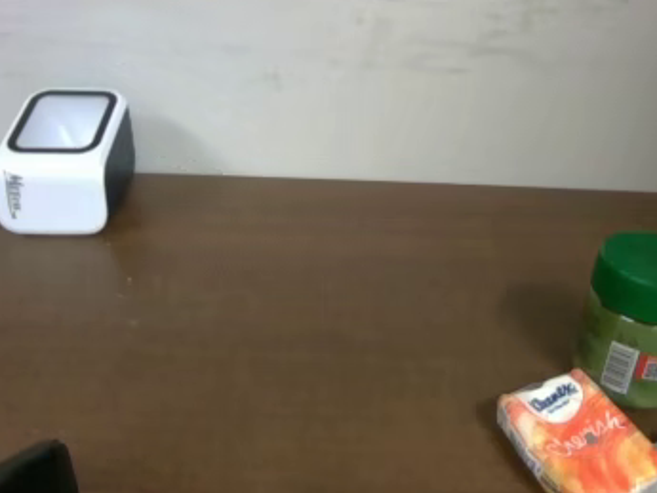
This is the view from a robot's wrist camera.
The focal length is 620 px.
<question>What depth would a depth sensor at the camera report for the point at <444, 259>? No need to be exact. Use a full sentence.</question>
<answer>Along the camera's viewing axis, the point at <444, 259> is 49 centimetres out.</answer>
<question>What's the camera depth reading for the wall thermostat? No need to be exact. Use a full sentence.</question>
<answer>I don't see a wall thermostat.</answer>
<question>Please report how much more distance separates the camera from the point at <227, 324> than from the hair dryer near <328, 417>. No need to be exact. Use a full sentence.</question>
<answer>The camera can't see the hair dryer from here.</answer>
<question>At which pixel can you see the scanner, and how far away, in cm?</question>
<answer><61, 158>, 50 centimetres</answer>
<question>Find the orange pack and give the pixel.</question>
<answer><581, 450></answer>
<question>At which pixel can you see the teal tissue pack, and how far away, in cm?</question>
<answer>I can't answer that: there isn't a teal tissue pack in the photo.</answer>
